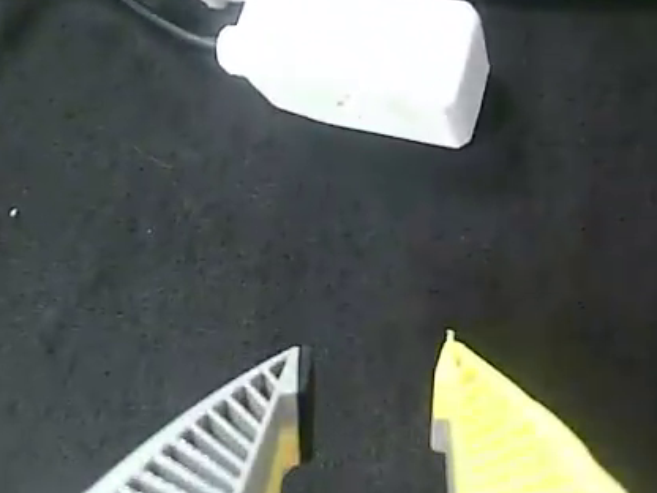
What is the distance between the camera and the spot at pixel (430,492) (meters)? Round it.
Somewhere near 0.19 m.
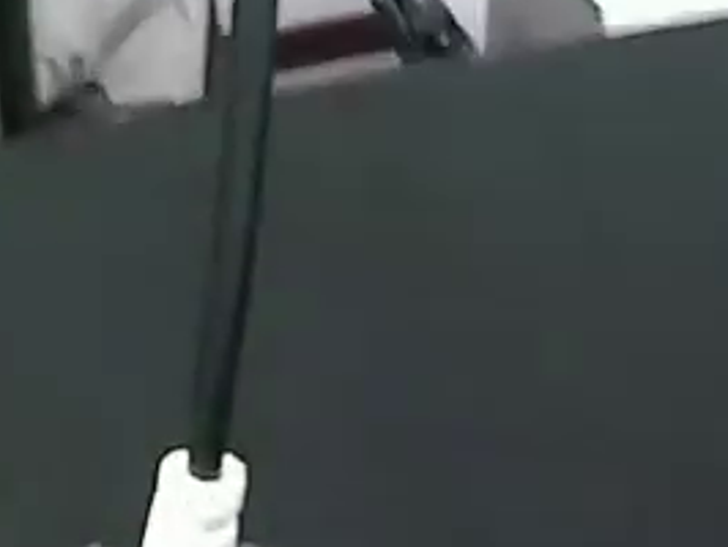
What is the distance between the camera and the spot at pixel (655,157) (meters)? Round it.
Somewhere near 0.36 m.
